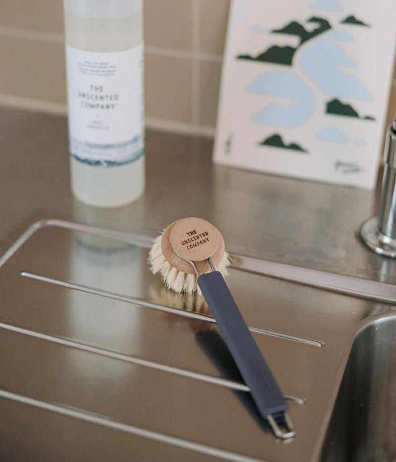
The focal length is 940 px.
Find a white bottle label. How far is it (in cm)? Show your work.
Position in the image: (106, 105)
Opposite edges: (103, 52), (108, 165)
Apparent span = √((108 - 103)² + (165 - 52)²) = 113 px
Actual span ≈ 11.1 cm
Depth = focal length · actual span / apparent span = 940 · 11.1 / 113 = 92.3 cm
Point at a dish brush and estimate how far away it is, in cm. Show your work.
Position in the image: (205, 272)
Opposite edges: (172, 223), (291, 437)
Apparent span = √((291 - 172)² + (437 - 223)²) = 245 px
Actual span ≈ 21.8 cm
Depth = focal length · actual span / apparent span = 940 · 21.8 / 245 = 83.6 cm
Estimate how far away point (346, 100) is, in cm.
100.9
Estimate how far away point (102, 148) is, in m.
0.933
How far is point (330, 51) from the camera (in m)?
0.998
